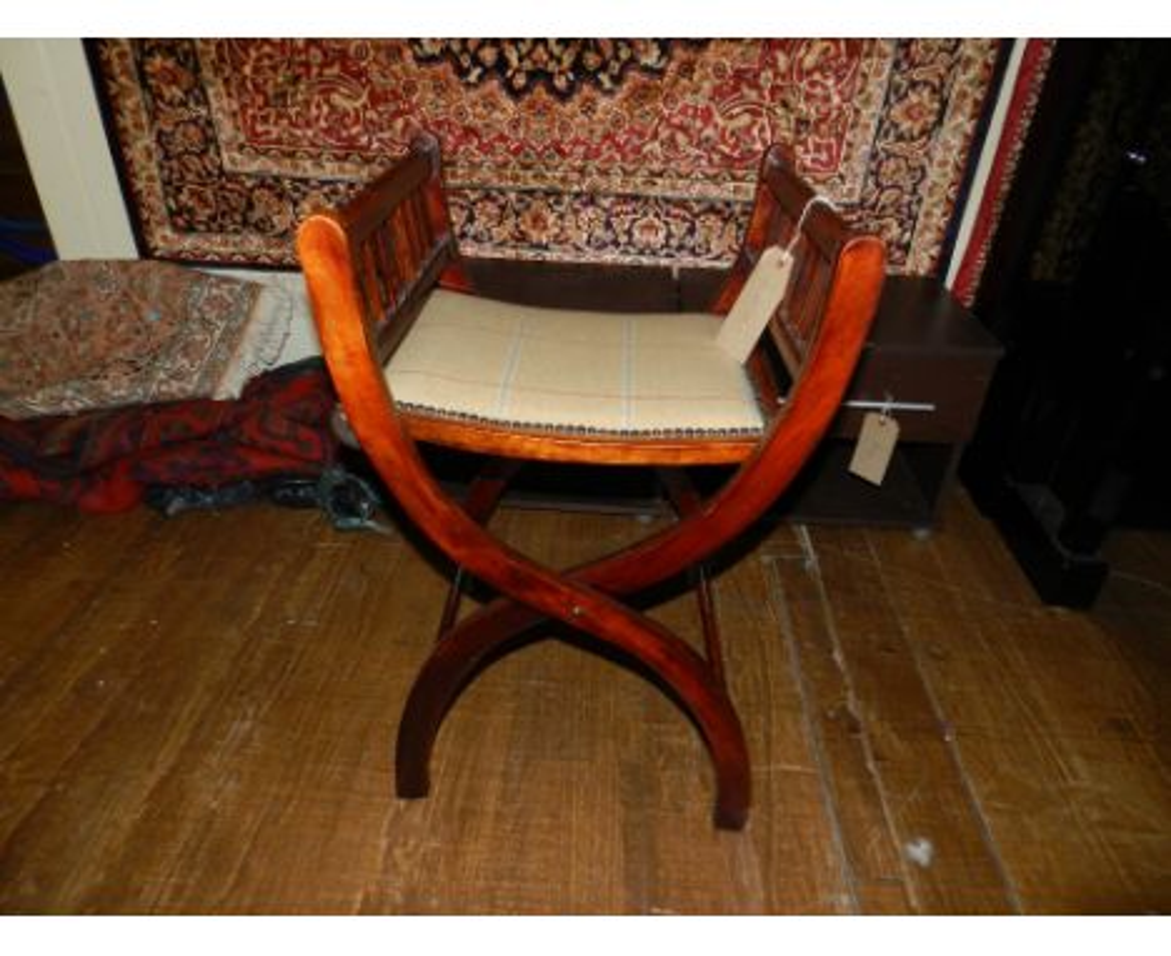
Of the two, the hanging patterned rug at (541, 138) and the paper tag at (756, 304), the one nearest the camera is the paper tag.
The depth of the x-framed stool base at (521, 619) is 122 cm.
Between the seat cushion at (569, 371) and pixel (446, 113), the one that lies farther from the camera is pixel (446, 113).
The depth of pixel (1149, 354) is 152 cm.
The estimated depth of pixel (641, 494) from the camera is 189 cm.
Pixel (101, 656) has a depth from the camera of 155 cm.
